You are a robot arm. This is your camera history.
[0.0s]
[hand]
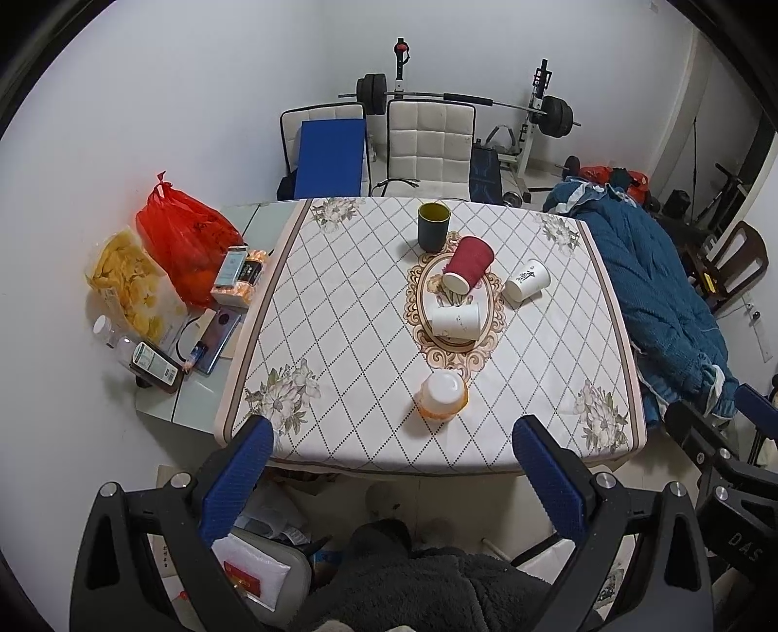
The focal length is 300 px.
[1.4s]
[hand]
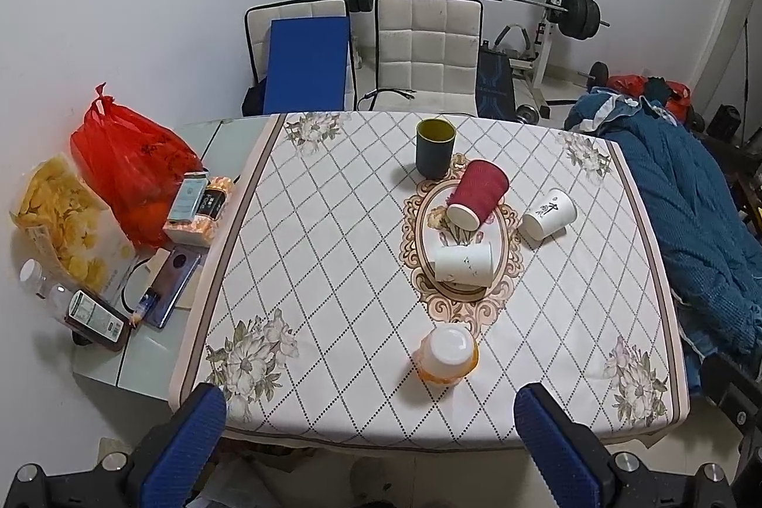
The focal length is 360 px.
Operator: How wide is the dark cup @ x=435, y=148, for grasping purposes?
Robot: About 6.7cm.
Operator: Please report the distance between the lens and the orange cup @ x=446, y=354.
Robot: About 42.0cm.
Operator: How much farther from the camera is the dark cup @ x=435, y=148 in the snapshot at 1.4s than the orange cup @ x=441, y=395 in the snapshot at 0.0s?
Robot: 16.3cm.
